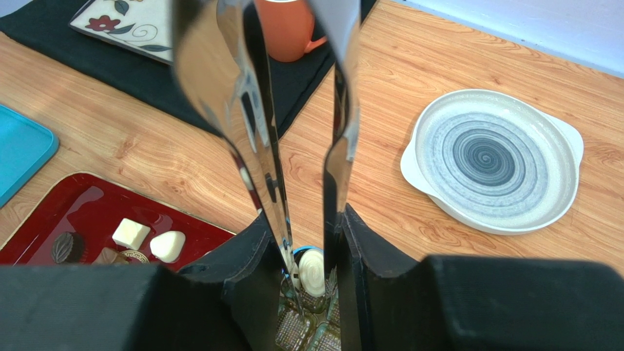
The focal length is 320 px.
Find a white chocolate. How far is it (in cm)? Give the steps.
Location: (130, 233)
Edge pixels: (116, 229), (143, 240)
Size in the image = √((143 - 116)² + (240 - 229)²) = 29 px
Actual size ≈ 2.9 cm
Distance from the camera = focal length · actual size / size in the image = 320 · 2.9 / 29 = 32.0 cm
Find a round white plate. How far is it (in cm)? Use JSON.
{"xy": [493, 155], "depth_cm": 37.4}
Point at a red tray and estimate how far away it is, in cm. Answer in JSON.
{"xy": [85, 205], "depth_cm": 34.9}
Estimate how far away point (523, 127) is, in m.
0.389
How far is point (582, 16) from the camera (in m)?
0.443
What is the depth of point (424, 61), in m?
0.453
